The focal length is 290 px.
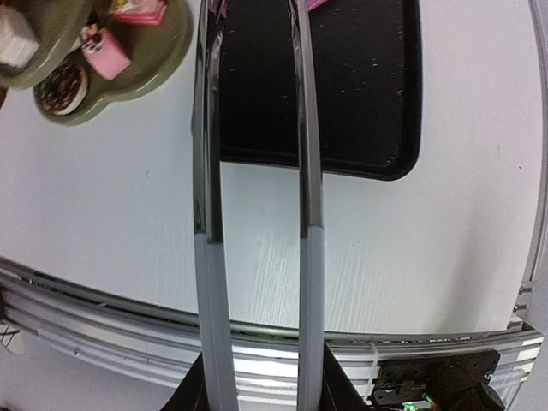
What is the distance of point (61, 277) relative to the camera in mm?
344

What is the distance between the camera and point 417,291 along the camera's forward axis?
0.317 metres

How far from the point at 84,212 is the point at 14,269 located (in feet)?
0.662

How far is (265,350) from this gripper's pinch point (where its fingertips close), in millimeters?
262

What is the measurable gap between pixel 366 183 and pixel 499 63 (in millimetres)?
270

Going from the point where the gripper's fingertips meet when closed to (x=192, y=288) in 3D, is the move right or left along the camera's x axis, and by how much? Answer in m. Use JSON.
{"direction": "left", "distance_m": 0.089}

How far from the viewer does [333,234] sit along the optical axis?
12.46 inches

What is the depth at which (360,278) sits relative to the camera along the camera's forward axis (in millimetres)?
319

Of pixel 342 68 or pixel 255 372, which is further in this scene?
pixel 255 372

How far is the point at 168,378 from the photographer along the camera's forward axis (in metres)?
0.331

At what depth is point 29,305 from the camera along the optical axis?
34.2 centimetres

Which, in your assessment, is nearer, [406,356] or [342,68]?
[342,68]

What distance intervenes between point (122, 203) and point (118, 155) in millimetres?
58

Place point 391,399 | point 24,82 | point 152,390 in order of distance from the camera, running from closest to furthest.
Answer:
point 24,82, point 391,399, point 152,390

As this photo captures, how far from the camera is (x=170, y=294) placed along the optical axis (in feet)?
1.097

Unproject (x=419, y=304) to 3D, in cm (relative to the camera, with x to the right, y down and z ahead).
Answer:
(18.8, 12.2, 31.8)

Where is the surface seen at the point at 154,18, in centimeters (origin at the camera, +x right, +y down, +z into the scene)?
(-13.7, -22.7, 28.9)

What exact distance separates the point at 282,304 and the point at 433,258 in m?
0.189

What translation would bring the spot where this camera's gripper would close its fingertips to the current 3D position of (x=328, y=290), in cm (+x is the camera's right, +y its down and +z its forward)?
(6.9, 4.5, 22.9)

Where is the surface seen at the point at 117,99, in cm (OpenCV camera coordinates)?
(-18.2, -12.9, 31.0)

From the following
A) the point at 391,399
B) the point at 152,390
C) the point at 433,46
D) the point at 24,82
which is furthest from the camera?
the point at 152,390

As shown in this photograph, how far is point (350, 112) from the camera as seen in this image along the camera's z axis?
0.302 metres

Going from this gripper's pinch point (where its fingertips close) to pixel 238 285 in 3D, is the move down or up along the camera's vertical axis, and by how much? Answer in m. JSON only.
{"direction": "down", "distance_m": 0.039}

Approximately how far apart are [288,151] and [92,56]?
9.90 inches

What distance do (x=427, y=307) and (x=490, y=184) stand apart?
0.576 ft

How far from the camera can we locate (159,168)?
1.051 feet

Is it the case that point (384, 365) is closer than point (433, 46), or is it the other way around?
point (433, 46)
